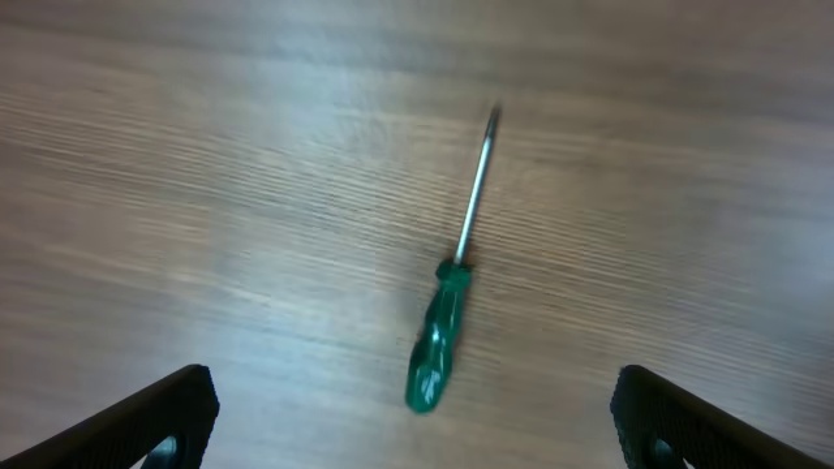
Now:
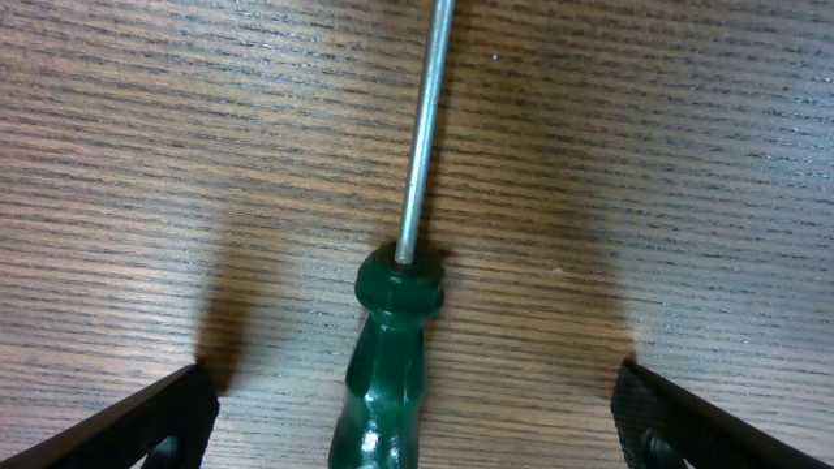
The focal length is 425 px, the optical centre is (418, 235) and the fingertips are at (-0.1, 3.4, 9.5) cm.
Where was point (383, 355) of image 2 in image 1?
[445, 306]
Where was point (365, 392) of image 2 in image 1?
[436, 324]
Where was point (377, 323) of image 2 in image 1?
[443, 288]
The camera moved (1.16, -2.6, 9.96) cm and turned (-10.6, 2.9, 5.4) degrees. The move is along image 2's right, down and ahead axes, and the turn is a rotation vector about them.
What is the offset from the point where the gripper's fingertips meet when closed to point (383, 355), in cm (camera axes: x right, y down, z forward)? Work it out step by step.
In image 1: (445, 306)
Lens distortion: small
Without the rotation = (445, 306) rotated by (10.6, -2.9, -5.4) degrees = (426, 225)
Parallax in y = 225 − 355 = -130 px
Pixels from centre = 225 − 235 = -10 px
Depth = (focal length × move down − pixels from centre × move ahead) / parallax = (425 × (-2.6) − (-10) × 9.96) / (-130) = (-1105 − (-99.6)) / (-130) = -1005.4 / (-130) = 7.7 cm
Right of the camera = (x − centre x) × depth / focal length = (383 − 418) × 7.7 / 425 = -0.6 cm
Down from the camera = (y − centre y) × depth / focal length = (355 − 235) × 7.7 / 425 = 2.2 cm
From the fingertips = (right, down, depth) − fingertips = (-0.6, 2.2, 7.7) − (-0.1, 3.4, 9.5) = (-0.5, -1.2, -1.8) cm
If I closed now, would that point be between the fingertips? no
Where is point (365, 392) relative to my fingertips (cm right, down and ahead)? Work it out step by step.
In image 1: (436, 324)
Lens distortion: small
Without the rotation = (436, 324) rotated by (10.6, -2.9, -5.4) degrees = (419, 243)
Parallax in y = 243 − 392 = -149 px
Pixels from centre = 243 − 235 = 8 px
Depth = (focal length × move down − pixels from centre × move ahead) / parallax = (425 × (-2.6) − 8 × 9.96) / (-149) = (-1105 − 79.68) / (-149) = -1184.68 / (-149) = 8.0 cm
Right of the camera = (x − centre x) × depth / focal length = (365 − 418) × 8.0 / 425 = -1.0 cm
Down from the camera = (y − centre y) × depth / focal length = (392 − 235) × 8.0 / 425 = 3.0 cm
From the fingertips = (right, down, depth) − fingertips = (-1.0, 3.0, 8.0) − (-0.1, 3.4, 9.5) = (-0.9, -0.4, -1.5) cm
If I closed now, would that point be between the fingertips? maybe
